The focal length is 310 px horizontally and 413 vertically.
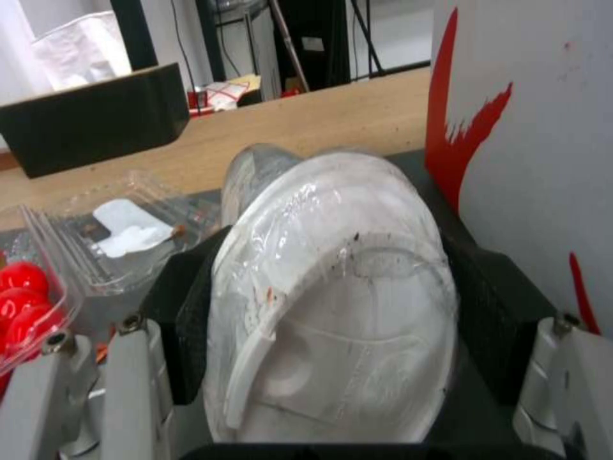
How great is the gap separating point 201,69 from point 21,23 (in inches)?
22.09

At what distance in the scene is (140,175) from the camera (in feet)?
1.300

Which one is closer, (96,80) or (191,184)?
(191,184)

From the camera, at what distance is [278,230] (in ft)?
0.309

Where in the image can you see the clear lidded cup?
(332, 300)

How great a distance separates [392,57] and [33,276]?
8.245 ft

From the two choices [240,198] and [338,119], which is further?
[338,119]

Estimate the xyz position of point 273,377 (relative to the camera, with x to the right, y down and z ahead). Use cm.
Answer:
(-1.0, 3.2, 8.8)

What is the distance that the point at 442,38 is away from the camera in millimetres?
201

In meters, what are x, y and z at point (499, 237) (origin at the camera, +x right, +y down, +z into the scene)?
(0.101, 0.004, 0.159)

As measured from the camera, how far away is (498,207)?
0.515 ft

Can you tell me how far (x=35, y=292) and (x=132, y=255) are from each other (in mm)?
70

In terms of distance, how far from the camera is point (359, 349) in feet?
0.292

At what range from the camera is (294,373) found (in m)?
0.090

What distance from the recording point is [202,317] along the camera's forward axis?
9.6cm

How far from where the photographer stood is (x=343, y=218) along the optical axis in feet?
0.292

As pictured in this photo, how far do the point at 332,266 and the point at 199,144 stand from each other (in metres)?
0.405
